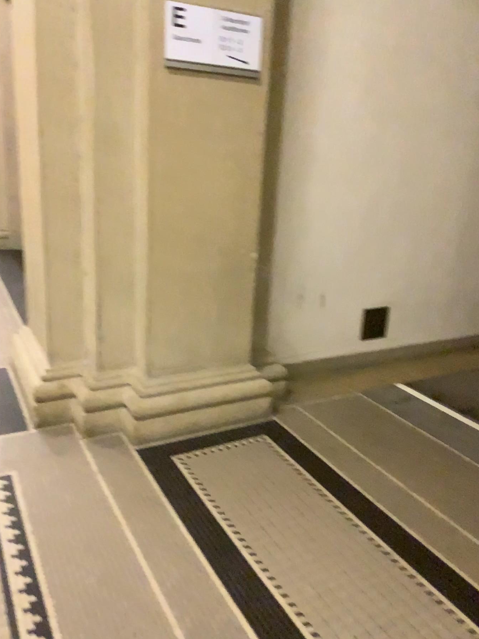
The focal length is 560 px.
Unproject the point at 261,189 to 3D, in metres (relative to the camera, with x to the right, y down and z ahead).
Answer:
(0.10, -0.58, 2.51)

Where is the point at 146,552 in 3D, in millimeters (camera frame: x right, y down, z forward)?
(-308, 772, 1887)

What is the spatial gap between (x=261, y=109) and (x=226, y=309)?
893mm

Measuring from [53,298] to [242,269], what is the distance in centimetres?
89

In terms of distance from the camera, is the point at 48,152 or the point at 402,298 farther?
the point at 402,298

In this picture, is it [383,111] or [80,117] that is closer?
[80,117]

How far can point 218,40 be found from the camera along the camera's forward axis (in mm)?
2224

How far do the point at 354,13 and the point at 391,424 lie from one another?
6.84ft

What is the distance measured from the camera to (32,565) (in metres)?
1.79

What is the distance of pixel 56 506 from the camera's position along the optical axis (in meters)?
2.08

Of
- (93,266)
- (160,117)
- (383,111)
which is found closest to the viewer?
(160,117)

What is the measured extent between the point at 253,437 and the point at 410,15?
234cm

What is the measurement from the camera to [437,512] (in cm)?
218

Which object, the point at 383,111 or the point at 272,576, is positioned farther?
the point at 383,111

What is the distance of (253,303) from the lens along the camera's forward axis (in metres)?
2.69

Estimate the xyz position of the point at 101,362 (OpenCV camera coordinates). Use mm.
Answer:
(-648, 202, 2653)

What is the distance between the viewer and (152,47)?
7.36 ft

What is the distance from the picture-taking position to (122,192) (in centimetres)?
238

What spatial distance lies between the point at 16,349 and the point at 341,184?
2110mm

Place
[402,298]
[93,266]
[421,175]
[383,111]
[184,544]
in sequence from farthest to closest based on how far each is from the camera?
[402,298], [421,175], [383,111], [93,266], [184,544]

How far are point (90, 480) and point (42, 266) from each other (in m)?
0.98

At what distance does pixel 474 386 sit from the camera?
11.6ft

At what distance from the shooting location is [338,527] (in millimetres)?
2063
